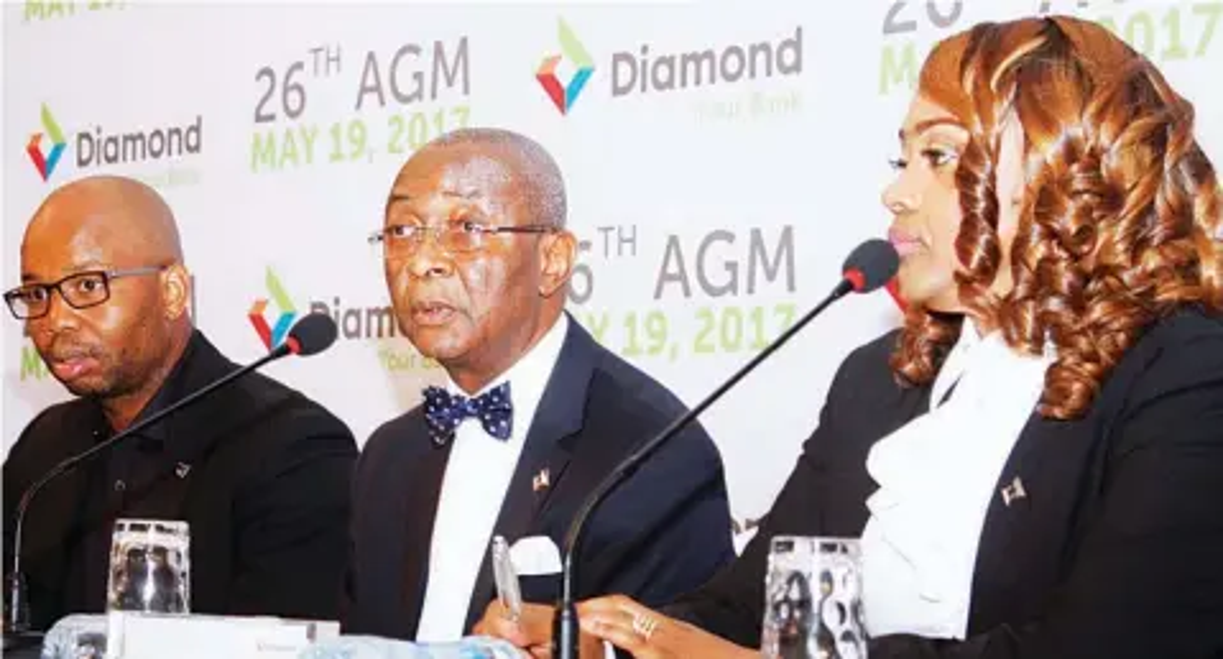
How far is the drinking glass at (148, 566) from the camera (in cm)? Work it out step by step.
Endpoints: (148, 519), (148, 613)
Actual size ≈ 14.3 cm
Apparent size = 613 - 519 = 94 px
Focal length ≈ 2090 px
Distance = focal length · actual size / apparent size = 2090 · 14.3 / 94 = 317.9 cm
